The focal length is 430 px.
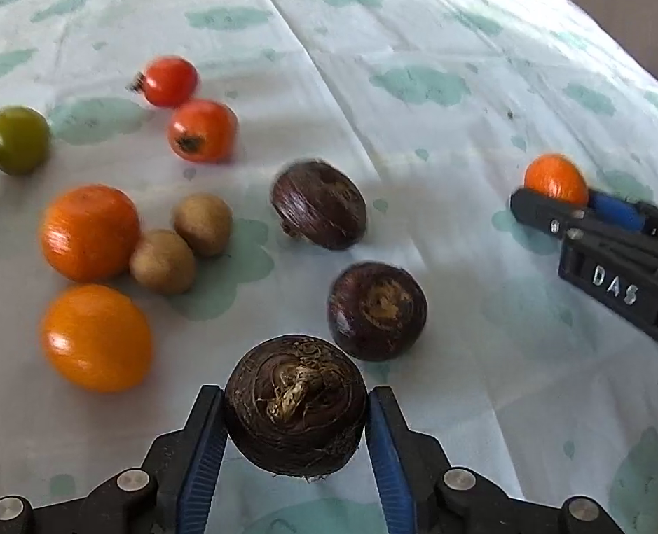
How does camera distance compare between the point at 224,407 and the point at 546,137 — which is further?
the point at 546,137

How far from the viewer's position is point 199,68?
0.244 m

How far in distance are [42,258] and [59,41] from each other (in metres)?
0.215

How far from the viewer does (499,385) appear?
6.41 inches

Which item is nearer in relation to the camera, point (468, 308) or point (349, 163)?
point (468, 308)

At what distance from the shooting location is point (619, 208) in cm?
18.7

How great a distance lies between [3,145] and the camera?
0.525ft

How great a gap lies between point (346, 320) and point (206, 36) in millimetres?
238

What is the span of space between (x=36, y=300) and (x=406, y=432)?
15.2cm

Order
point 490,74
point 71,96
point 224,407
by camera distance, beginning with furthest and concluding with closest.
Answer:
point 490,74
point 71,96
point 224,407

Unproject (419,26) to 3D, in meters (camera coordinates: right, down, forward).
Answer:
(0.080, -0.204, 0.322)

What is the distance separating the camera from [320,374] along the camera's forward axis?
10.8cm

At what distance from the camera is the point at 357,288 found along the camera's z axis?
151mm

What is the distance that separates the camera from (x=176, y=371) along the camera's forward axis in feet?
0.480

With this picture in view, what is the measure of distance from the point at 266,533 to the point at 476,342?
111mm

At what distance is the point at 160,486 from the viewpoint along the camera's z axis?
7.1 cm

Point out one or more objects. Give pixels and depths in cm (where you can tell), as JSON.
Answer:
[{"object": "dark brown water chestnut", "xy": [296, 404]}, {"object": "green tomato", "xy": [19, 139], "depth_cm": 16.4}]

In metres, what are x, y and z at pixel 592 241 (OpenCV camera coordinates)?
(0.098, -0.011, 0.139)
